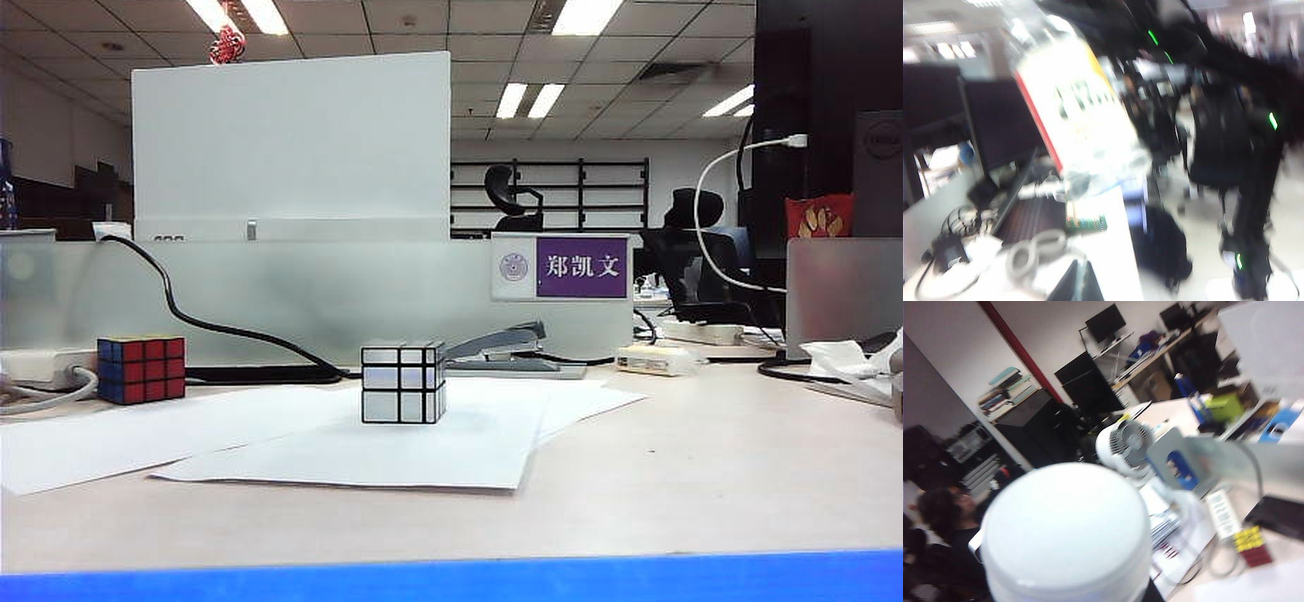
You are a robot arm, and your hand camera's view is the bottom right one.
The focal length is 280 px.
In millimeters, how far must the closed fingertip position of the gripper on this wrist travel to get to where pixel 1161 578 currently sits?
724

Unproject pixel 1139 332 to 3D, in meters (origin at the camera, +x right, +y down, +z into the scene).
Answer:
(0.480, -1.778, 4.315)

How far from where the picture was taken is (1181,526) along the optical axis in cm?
82.7

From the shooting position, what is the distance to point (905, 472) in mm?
2505

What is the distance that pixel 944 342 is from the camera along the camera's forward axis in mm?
2826

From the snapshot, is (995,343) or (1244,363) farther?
(995,343)

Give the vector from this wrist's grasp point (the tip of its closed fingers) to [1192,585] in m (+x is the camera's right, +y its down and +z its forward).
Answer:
(0.218, 0.292, 0.607)

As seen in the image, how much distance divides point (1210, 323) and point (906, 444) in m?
4.268

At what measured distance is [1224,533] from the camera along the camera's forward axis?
2.341ft

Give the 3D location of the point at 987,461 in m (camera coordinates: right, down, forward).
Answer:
(-1.158, 0.103, 2.778)

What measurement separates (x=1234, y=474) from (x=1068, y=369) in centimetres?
106.8

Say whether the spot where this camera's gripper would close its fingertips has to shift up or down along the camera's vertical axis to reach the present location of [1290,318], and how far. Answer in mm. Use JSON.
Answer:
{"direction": "up", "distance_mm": 336}

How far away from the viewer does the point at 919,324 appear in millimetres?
2725

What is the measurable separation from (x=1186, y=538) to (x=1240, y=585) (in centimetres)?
17.6

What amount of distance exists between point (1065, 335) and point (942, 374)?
1.559 m

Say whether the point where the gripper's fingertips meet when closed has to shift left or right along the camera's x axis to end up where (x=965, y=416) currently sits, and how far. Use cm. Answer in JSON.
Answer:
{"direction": "left", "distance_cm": 144.9}

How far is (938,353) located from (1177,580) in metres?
3.060

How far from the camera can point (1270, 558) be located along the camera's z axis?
2.031 ft

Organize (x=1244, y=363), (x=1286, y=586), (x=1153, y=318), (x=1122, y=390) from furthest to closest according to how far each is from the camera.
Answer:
(x=1153, y=318)
(x=1122, y=390)
(x=1244, y=363)
(x=1286, y=586)

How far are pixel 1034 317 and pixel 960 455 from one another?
1.877 m

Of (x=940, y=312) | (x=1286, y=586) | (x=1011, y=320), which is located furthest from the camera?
(x=1011, y=320)

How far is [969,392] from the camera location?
2.934 metres

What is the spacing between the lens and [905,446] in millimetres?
2502

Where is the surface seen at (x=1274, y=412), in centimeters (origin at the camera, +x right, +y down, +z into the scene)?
(59.8, -13.6, 102.1)

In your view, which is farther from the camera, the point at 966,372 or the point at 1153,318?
the point at 1153,318

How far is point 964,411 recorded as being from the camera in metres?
2.940

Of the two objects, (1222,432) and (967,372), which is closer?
(1222,432)
